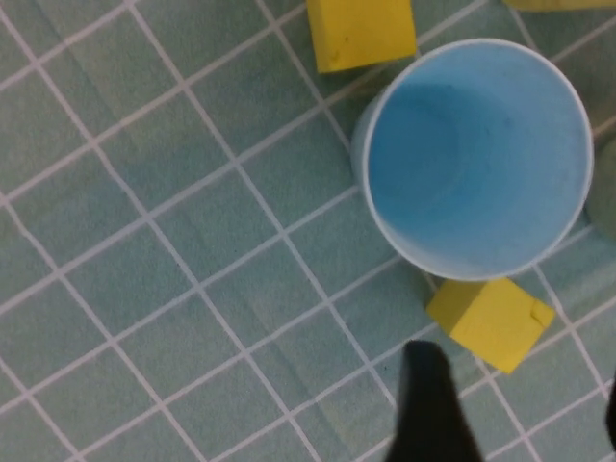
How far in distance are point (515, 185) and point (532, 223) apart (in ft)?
0.08

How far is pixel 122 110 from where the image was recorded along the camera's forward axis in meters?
0.26

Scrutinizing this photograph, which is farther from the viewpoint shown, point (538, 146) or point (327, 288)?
point (327, 288)

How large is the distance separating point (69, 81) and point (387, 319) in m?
0.18

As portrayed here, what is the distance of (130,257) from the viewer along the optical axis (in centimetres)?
27.4

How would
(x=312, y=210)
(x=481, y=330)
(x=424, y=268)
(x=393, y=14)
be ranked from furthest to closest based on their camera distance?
(x=312, y=210) > (x=481, y=330) > (x=393, y=14) > (x=424, y=268)

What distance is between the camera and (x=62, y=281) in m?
0.27

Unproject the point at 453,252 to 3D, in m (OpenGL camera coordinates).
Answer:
(0.056, -0.006, -0.227)

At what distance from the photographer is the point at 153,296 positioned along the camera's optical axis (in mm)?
278

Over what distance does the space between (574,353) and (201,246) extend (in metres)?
0.20

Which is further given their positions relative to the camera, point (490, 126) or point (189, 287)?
point (189, 287)

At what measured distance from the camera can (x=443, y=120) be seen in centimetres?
27.3

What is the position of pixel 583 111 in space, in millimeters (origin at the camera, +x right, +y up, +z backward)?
(89, 41, -192)

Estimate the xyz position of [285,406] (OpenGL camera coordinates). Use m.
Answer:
(-0.012, -0.084, -0.293)

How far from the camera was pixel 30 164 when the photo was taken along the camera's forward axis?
10.38 inches

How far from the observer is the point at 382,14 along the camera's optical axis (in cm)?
23.1

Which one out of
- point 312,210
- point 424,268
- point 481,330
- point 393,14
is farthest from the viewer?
point 312,210

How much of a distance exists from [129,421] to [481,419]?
177 mm

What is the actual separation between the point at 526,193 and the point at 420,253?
48 millimetres

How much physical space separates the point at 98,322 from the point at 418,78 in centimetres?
18.3

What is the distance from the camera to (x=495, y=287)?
0.831 ft

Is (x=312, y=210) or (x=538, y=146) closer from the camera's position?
(x=538, y=146)

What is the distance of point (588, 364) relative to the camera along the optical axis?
0.30 metres
